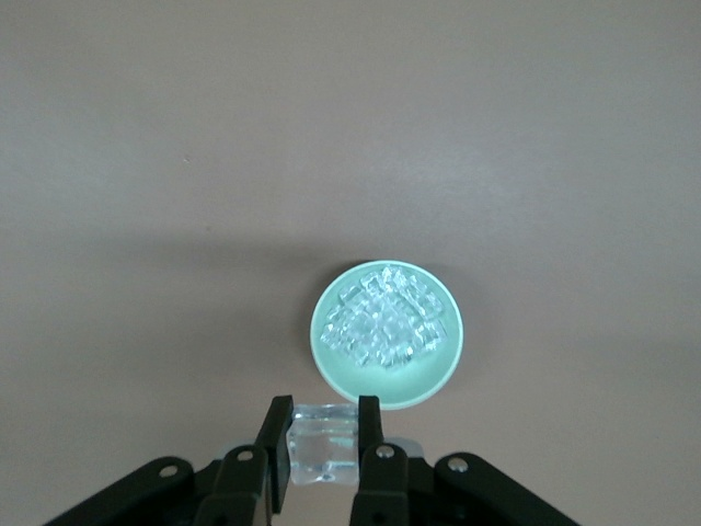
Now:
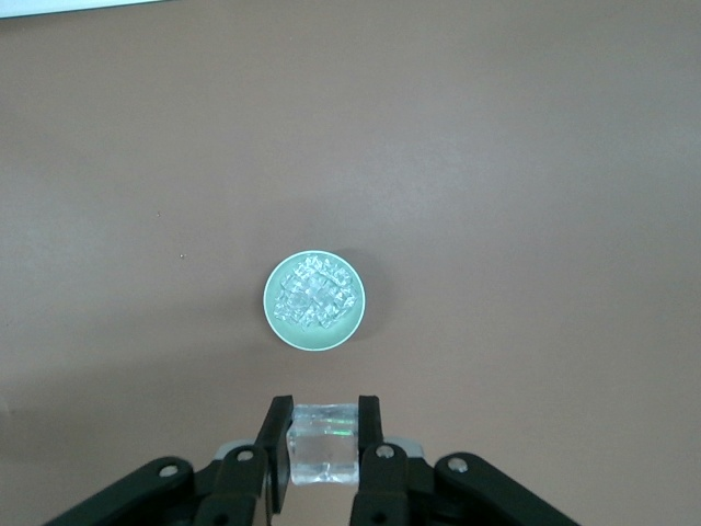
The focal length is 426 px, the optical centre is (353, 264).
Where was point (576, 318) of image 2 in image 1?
out of view
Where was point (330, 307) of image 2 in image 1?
[402, 344]
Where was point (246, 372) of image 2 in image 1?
[265, 402]
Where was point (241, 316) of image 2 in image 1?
[273, 325]
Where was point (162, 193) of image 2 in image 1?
[198, 132]
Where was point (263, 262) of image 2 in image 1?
[319, 258]
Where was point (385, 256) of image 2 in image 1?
[492, 287]
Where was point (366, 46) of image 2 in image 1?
out of view
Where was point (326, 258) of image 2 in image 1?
[414, 274]
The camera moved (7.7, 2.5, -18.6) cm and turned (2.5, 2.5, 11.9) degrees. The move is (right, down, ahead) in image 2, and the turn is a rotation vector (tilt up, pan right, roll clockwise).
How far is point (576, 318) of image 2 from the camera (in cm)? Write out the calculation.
Same point in image 1: out of view, so can't triangulate
Estimated depth: about 61.9 cm
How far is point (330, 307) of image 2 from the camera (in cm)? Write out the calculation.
Same point in image 1: (402, 344)
Lens distortion: small
Without the rotation = (402, 344) rotated by (-2.5, -2.5, -11.9) degrees = (401, 353)
Parallax in x = 401 - 330 = 71 px
Pixels from centre = 401 - 353 = 48 px
Depth = (focal length * move right - pixels from centre * move ahead) / parallax = (426 * 7.7 - 48 * (-18.6)) / 71 = (3280.2 - (-892.8)) / 71 = 4173 / 71 = 58.8 cm
